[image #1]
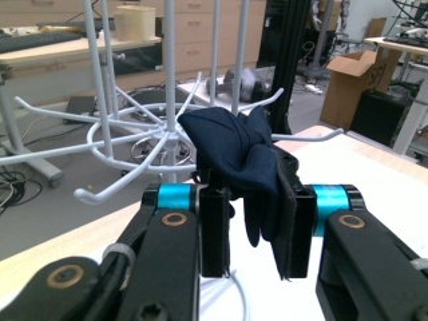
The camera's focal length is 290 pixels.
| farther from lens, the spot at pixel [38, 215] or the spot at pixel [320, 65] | spot at pixel [320, 65] |
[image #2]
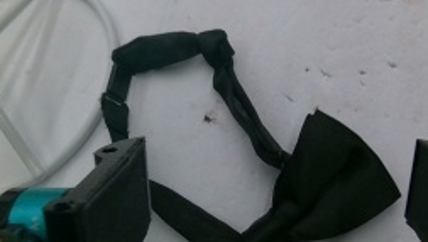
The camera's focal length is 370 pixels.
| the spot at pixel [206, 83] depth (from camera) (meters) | 0.18 |
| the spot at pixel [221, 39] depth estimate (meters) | 0.18 |
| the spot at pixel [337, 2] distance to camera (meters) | 0.18 |
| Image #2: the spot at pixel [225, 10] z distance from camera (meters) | 0.20 |
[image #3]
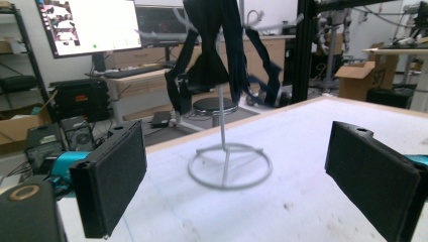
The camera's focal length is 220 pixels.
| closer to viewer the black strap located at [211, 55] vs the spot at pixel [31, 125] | black strap located at [211, 55] |
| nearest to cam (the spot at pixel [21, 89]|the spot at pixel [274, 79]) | spot at pixel [274, 79] |
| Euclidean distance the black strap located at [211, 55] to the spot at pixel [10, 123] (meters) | 2.28 |
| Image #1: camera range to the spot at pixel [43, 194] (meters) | 1.38 |
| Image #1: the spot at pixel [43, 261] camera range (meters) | 0.36 |
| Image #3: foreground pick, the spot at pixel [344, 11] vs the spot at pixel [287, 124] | spot at pixel [287, 124] |
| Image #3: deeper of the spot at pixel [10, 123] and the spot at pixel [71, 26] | spot at pixel [10, 123] |
